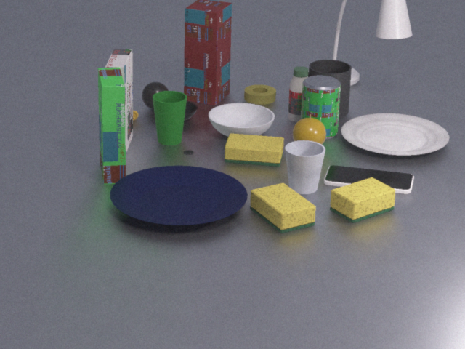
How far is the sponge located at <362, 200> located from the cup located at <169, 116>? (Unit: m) 0.45 m
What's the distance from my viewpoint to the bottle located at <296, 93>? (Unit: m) 2.58 m
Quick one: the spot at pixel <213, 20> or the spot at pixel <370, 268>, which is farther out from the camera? the spot at pixel <213, 20>
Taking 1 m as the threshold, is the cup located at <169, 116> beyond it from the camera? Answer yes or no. yes
